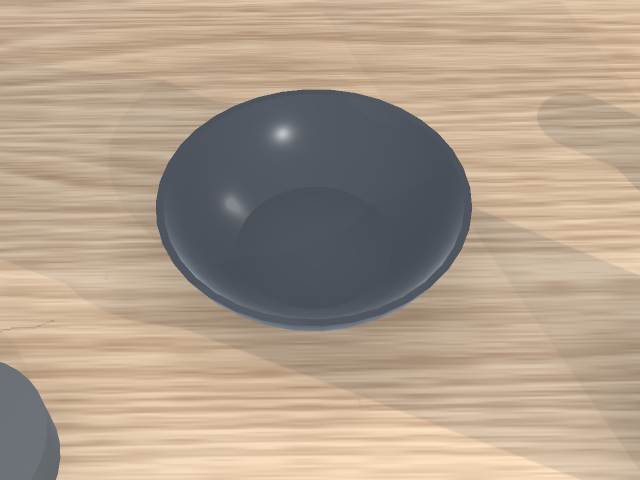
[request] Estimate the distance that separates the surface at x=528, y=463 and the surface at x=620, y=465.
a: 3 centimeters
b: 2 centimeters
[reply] a
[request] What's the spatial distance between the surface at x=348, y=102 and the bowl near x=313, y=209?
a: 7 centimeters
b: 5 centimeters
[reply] b
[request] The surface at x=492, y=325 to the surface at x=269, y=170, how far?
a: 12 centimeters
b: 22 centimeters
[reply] a
